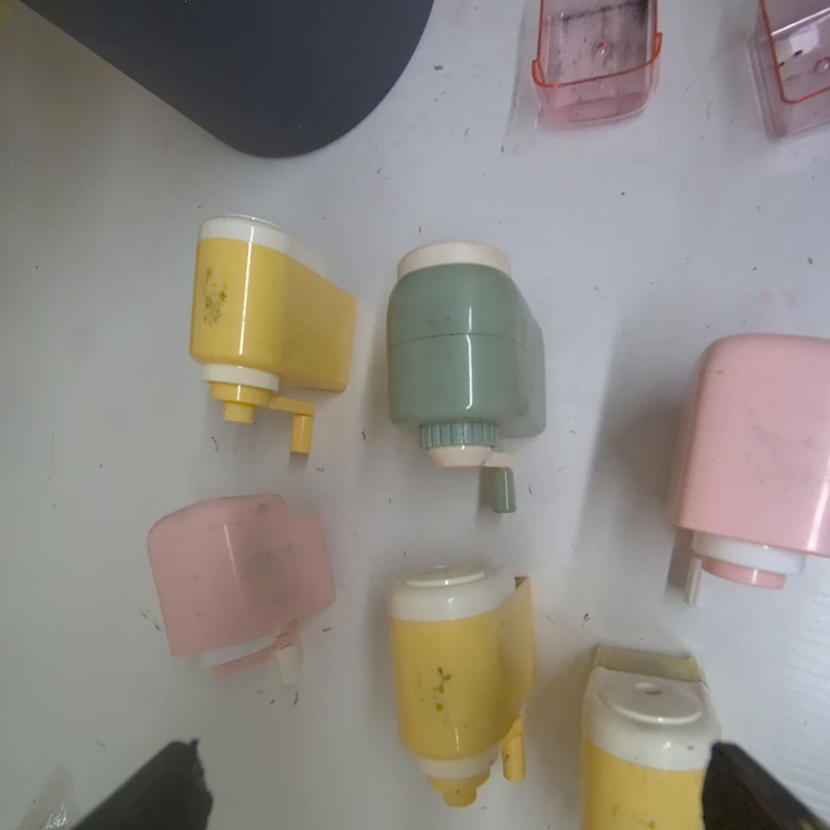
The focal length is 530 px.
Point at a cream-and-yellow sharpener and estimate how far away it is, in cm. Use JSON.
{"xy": [462, 609], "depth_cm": 19.7}
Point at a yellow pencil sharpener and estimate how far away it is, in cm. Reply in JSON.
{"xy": [652, 731], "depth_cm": 17.0}
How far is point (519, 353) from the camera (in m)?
0.212
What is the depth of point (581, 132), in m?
0.261
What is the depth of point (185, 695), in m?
0.343
